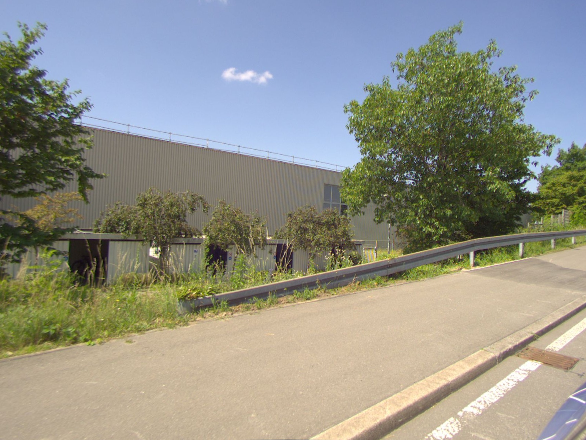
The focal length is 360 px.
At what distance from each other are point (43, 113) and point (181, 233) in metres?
13.4

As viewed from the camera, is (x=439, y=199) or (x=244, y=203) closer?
(x=439, y=199)

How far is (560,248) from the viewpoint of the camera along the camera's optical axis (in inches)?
568

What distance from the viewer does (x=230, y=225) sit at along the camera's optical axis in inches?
570

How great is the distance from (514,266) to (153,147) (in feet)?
81.4

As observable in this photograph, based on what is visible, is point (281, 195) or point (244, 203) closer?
point (244, 203)

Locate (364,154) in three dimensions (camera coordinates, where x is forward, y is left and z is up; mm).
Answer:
(17950, -3523, 3125)

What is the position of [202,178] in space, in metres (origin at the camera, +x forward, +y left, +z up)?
(29.66, 7.41, 3.31)

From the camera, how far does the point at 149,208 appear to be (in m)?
17.5

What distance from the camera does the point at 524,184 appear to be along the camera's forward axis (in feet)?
67.4

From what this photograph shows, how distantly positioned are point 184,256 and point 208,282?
2117 mm

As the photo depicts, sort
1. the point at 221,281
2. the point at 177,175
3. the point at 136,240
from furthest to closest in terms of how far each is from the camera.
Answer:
the point at 177,175, the point at 221,281, the point at 136,240

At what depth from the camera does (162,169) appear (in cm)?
2763

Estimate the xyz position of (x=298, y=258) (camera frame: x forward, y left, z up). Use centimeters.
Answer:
(2379, -33, -242)

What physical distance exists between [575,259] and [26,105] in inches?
580

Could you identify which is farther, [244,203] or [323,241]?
[244,203]

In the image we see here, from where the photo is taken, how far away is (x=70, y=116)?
22.9 feet

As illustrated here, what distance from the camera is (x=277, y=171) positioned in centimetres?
3435

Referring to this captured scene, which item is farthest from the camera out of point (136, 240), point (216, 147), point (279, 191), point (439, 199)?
point (279, 191)

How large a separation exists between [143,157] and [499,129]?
2287 cm

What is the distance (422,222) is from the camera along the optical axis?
16.8 metres

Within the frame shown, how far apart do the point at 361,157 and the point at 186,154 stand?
1656 centimetres

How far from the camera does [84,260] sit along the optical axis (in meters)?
20.2
